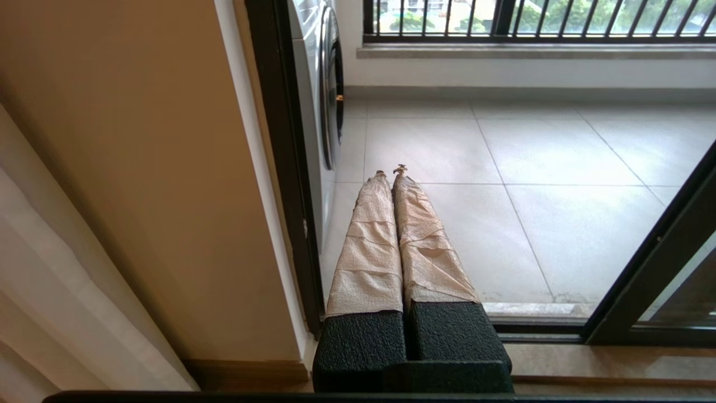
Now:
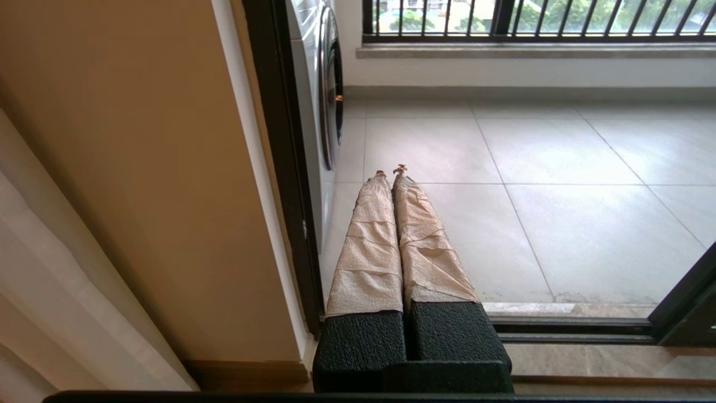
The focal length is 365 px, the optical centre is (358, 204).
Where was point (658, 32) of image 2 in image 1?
[658, 33]
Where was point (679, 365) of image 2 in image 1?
[679, 366]
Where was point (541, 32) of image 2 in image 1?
[542, 33]
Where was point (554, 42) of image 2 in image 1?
[554, 42]
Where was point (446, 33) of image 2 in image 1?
[447, 34]
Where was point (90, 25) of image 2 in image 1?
[92, 23]
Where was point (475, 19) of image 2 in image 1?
[476, 19]
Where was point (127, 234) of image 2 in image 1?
[128, 233]
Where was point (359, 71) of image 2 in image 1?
[360, 71]
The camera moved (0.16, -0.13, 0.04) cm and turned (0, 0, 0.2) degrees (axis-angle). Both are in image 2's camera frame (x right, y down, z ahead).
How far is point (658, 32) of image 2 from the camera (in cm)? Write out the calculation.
Match in image 1: (658, 33)
Lens distortion: small
Corrected for the turn = (658, 33) rotated by (0, 0, -0.2) degrees = (657, 32)
Shift in x = 657 - 658 = -1 px, too small to triangulate
Estimated depth ≈ 200.0 cm
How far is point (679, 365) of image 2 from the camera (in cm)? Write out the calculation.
Match in image 1: (679, 366)
Lens distortion: small
Corrected for the turn = (679, 366) rotated by (0, 0, -0.2) degrees = (680, 365)
Shift in x = 680 - 679 = 1 px, too small to triangulate
Estimated depth ≈ 93.7 cm
